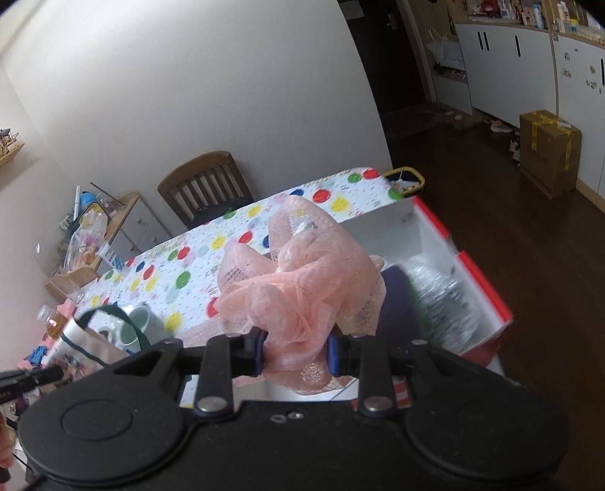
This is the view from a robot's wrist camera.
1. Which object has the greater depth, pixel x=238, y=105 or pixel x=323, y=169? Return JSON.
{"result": "pixel x=323, y=169"}
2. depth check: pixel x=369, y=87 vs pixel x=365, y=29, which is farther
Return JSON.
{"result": "pixel x=365, y=29"}
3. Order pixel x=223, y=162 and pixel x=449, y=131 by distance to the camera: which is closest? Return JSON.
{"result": "pixel x=223, y=162"}
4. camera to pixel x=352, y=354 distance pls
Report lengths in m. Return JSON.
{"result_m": 0.092}
